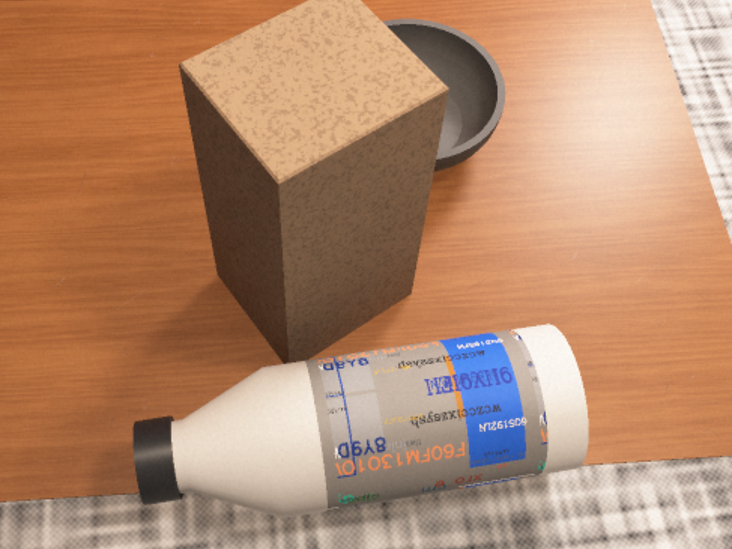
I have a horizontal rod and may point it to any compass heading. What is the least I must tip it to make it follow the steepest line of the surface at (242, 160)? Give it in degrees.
90°

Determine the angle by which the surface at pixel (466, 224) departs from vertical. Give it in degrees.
90°

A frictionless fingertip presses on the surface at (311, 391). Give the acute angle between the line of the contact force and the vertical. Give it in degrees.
13°

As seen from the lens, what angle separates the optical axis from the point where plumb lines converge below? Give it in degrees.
30°

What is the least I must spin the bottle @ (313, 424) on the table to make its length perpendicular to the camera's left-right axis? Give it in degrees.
75°

